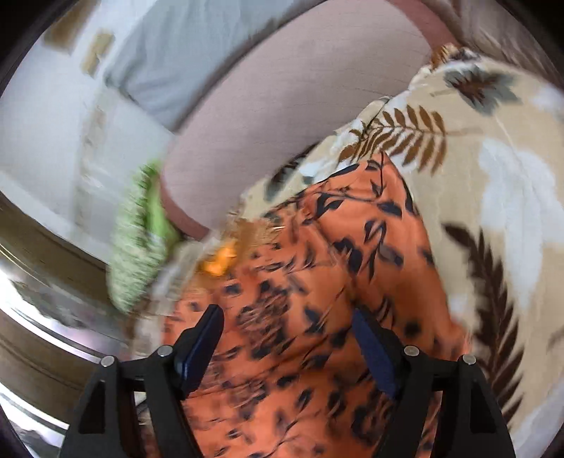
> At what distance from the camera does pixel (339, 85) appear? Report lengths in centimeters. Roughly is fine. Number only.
28
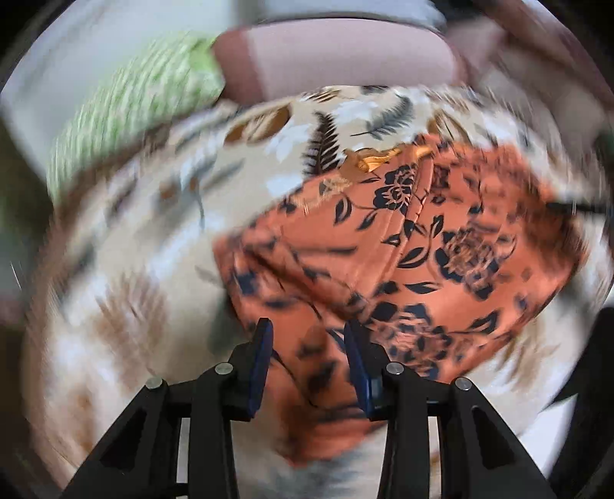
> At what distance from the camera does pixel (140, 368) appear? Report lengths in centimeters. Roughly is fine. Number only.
17
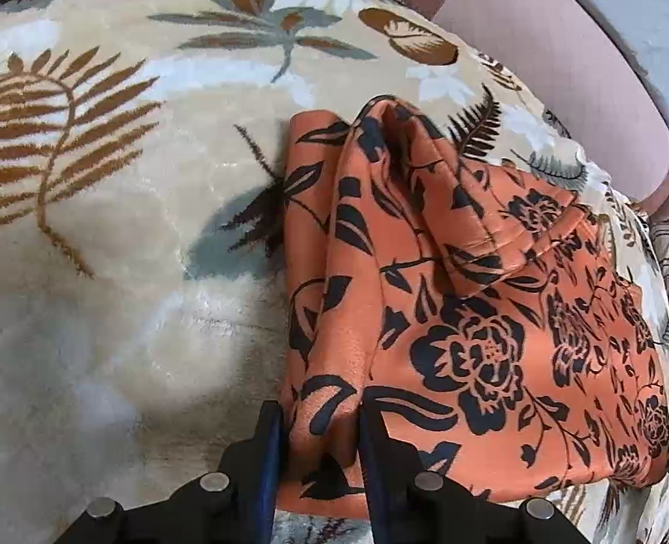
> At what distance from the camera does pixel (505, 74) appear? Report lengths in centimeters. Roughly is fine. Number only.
48
